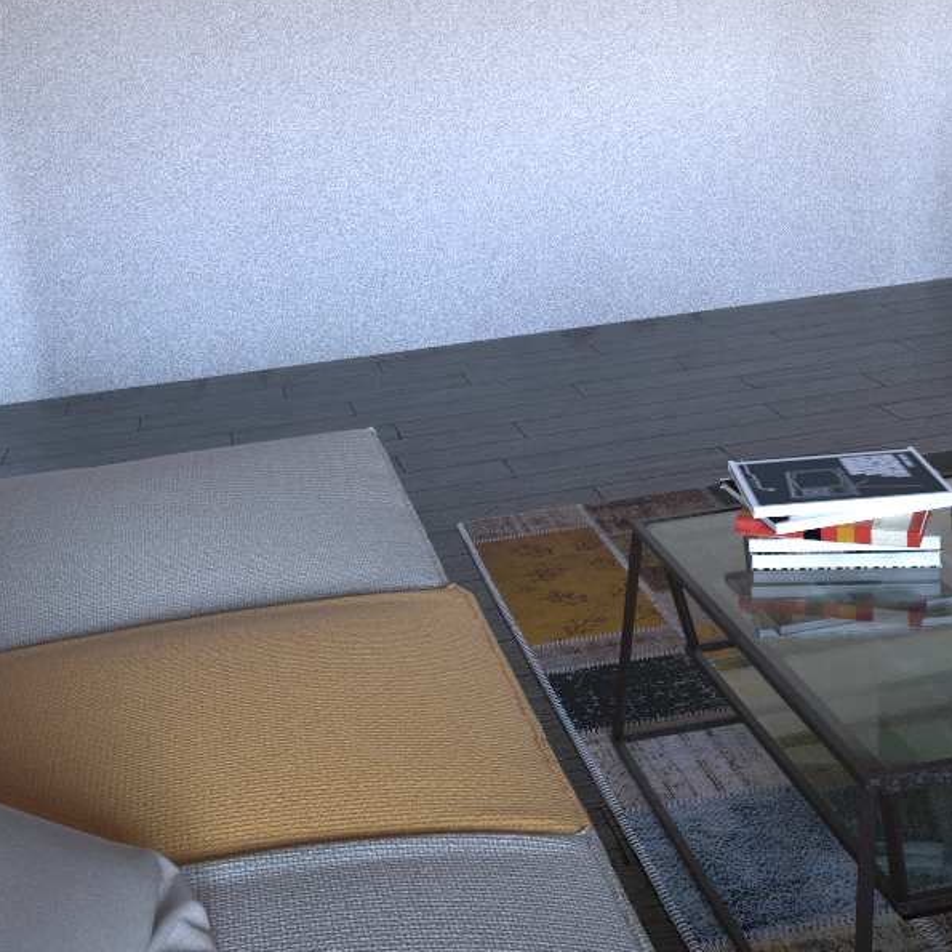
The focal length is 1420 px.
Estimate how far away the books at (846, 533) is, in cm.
197.6
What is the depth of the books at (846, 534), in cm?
200.4
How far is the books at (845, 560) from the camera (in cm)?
200.9
